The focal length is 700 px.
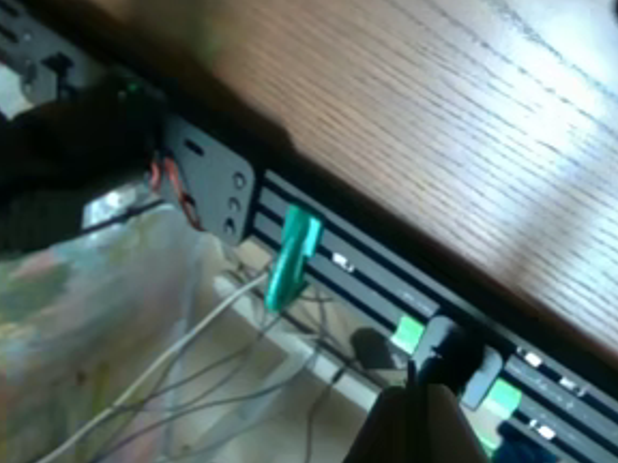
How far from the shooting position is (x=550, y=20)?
0.286m

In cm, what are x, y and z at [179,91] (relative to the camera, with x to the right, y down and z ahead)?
(-7.8, -8.7, 44.0)

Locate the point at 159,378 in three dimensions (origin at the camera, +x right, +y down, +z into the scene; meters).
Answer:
(-0.448, 0.451, 2.282)

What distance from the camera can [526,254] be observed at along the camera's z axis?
0.350 meters

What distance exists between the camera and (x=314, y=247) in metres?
0.412

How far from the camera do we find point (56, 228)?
15.52 inches

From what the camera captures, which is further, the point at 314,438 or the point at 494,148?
the point at 314,438

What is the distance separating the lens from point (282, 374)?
82.88 inches

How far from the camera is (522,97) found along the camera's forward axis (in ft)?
1.018

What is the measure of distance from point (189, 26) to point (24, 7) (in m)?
0.130

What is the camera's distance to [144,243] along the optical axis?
1.882 m

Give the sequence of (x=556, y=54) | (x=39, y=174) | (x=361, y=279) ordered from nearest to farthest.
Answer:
(x=556, y=54)
(x=39, y=174)
(x=361, y=279)

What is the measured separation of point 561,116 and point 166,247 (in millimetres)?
1748

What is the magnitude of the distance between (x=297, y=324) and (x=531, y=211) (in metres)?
1.698

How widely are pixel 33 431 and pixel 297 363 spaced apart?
0.682m

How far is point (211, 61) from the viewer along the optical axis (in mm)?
423

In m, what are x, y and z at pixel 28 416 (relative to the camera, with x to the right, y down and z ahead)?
(-0.666, 0.446, 1.835)

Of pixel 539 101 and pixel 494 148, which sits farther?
pixel 494 148

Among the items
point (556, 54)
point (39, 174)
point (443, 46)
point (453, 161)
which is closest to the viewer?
point (556, 54)

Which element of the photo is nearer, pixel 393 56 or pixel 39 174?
pixel 393 56

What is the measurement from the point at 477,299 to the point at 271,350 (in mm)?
1775

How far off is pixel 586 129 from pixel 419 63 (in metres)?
0.088

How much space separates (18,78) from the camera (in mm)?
544
